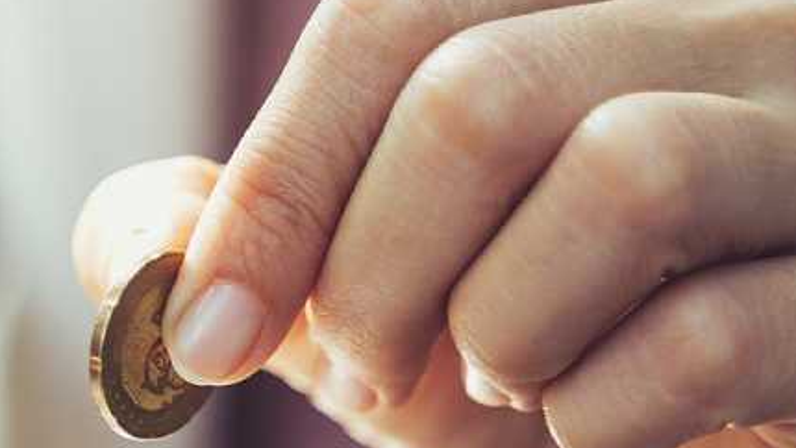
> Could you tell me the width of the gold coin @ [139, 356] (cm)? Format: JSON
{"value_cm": 2.0}
